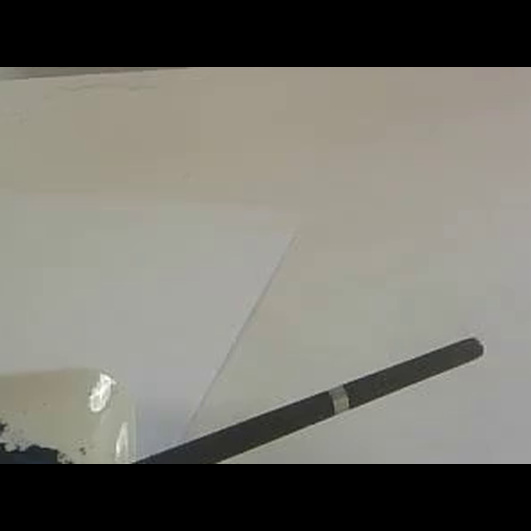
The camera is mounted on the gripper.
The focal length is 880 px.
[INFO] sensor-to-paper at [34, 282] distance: 18.8 inches.
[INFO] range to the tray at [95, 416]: 14.2 inches.
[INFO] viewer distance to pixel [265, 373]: 15.4 inches.
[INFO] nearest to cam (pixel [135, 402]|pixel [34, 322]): Pixel [135, 402].
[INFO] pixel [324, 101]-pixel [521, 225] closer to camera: Pixel [521, 225].
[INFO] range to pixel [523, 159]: 21.1 inches.
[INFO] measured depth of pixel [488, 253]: 17.7 inches.
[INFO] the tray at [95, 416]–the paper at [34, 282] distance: 5.5 inches.
